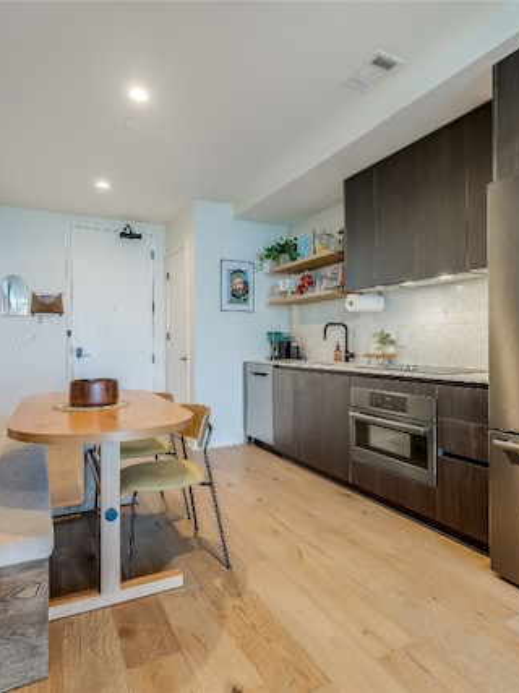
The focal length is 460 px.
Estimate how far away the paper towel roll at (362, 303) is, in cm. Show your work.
Edges: (344, 302), (384, 302)
Real size ≈ 32.6 cm
Apparent size = 384 - 344 = 40 px
Distance from the camera = focal length * real size / apparent size = 460 * 32.6 / 40 = 374.9 cm
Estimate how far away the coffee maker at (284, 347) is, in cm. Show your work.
Edges: (269, 346), (300, 346)
Real size ≈ 33.2 cm
Apparent size = 300 - 269 = 31 px
Distance from the camera = focal length * real size / apparent size = 460 * 33.2 / 31 = 492.6 cm
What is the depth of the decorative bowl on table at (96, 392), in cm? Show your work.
Edges: (69, 393), (119, 391)
Real size ≈ 24.8 cm
Apparent size = sqrt((119 - 69)^2 + (393 - 391)^2) = 50 px
Distance from the camera = focal length * real size / apparent size = 460 * 24.8 / 50 = 228.2 cm
